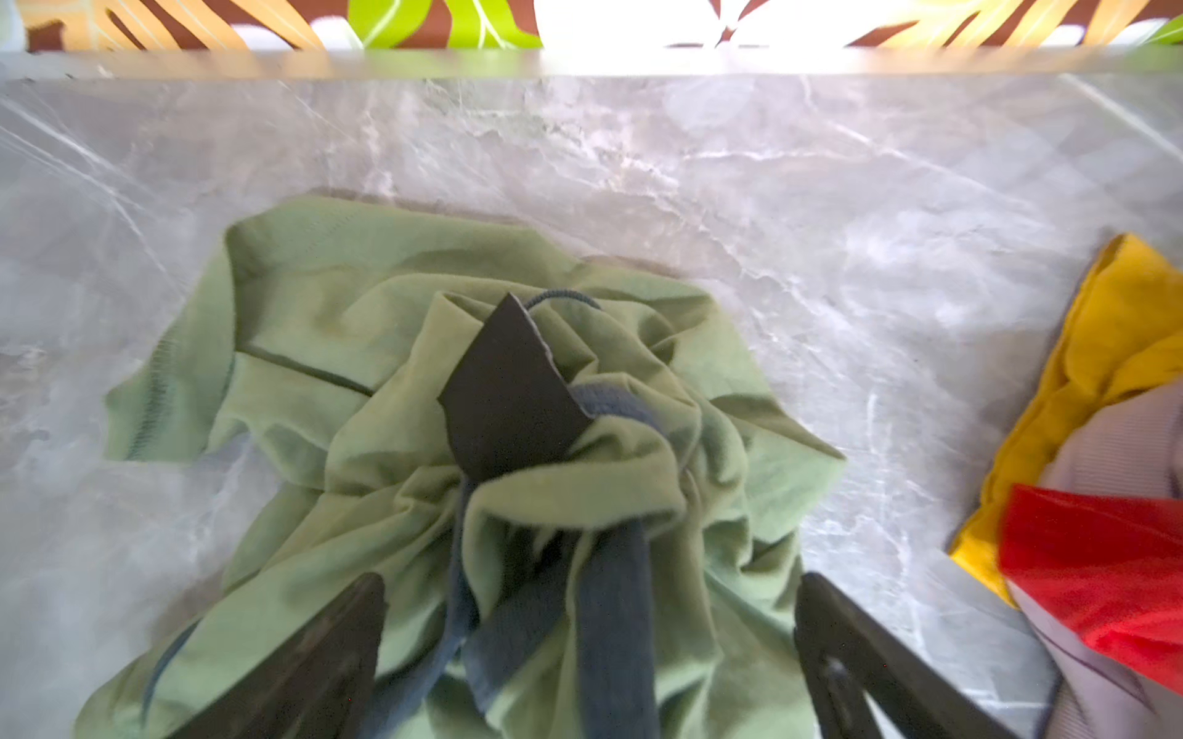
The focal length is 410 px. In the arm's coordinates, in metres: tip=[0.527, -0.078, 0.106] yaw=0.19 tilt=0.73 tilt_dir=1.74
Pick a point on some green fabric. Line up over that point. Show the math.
Green fabric: pixel (314, 345)
Going straight down, the gripper lands at: (586, 605)
Offset right in the image ≈ -0.107 m
Offset up in the image ≈ 0.076 m
Image right, in the arm's axes = (cos(yaw), sin(yaw)) = (cos(0.19), sin(0.19)) = (0.982, 0.189)
Image up, in the arm's axes = (-sin(yaw), cos(yaw)) = (-0.189, 0.982)
Move = offset right × image right + offset up × image up = -0.107 × (0.982, 0.189) + 0.076 × (-0.189, 0.982) = (-0.119, 0.054) m
Target = tip + move = (0.527, -0.078) + (-0.119, 0.054) = (0.408, -0.024) m
Length of the move = √((-0.119)² + 0.054²) = 0.131 m
Lined up already (within 0.02 m)? 0.131 ≥ 0.02, so no
